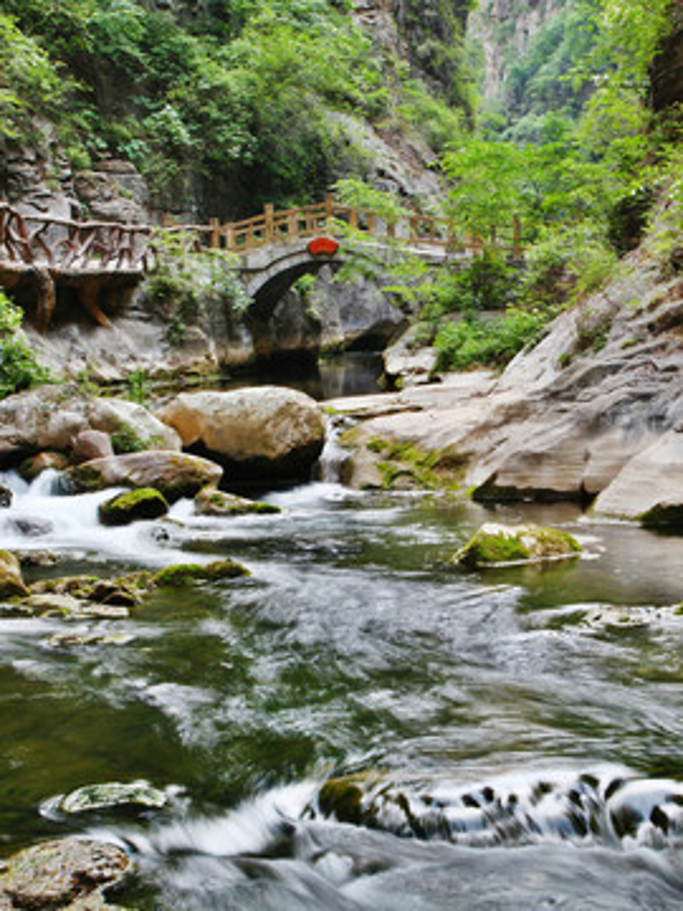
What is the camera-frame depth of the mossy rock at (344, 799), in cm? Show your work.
Opposite edges: (342, 776), (342, 822)
True size across the line of sight ≈ 21.2 cm
Size in pixels = 822 − 776 = 46 px
Focal length ≈ 830 px
Depth = focal length × true size ÷ size in pixels = 830 × 21.2 ÷ 46 = 382.5 cm
